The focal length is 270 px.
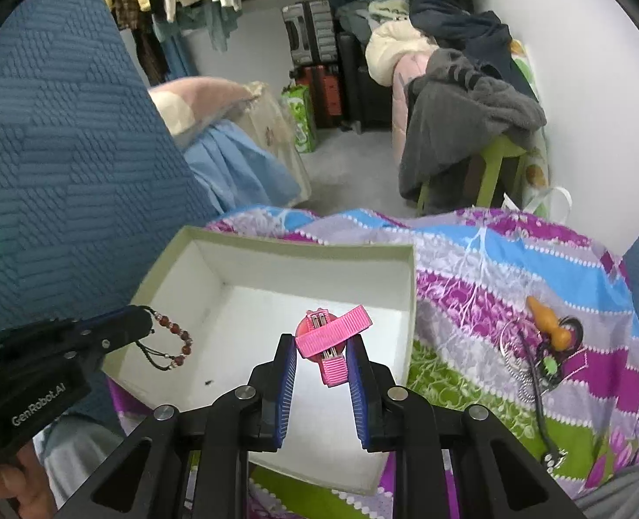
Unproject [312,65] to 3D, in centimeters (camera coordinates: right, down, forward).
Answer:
(-3.8, -106.5, 118.6)

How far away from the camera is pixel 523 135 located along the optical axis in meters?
0.446

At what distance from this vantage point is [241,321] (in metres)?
0.306

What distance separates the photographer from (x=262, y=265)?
0.273 m

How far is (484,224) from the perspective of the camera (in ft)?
1.307

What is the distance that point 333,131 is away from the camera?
4.898ft

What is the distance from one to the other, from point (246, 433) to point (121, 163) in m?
0.304

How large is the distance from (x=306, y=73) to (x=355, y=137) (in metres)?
0.470

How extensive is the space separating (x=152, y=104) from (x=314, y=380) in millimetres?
377

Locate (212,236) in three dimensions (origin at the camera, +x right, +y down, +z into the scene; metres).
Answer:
(-0.109, -0.025, 0.259)

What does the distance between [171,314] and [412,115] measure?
0.796m

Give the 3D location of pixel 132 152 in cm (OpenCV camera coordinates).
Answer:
(-21.6, -12.7, 23.7)

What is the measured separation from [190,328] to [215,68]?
2.303 meters

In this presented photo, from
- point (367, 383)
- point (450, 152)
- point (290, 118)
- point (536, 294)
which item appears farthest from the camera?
point (290, 118)

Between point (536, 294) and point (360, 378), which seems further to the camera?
point (536, 294)

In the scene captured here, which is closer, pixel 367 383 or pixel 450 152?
pixel 367 383

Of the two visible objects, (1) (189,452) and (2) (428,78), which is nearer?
(1) (189,452)

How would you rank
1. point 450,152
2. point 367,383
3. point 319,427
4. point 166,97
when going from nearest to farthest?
point 367,383
point 319,427
point 166,97
point 450,152

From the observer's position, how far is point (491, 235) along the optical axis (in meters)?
0.314

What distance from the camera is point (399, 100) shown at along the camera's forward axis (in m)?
0.890

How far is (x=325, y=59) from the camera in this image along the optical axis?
115.0 centimetres

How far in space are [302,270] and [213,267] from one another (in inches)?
5.13

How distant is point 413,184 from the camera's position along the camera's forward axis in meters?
0.837
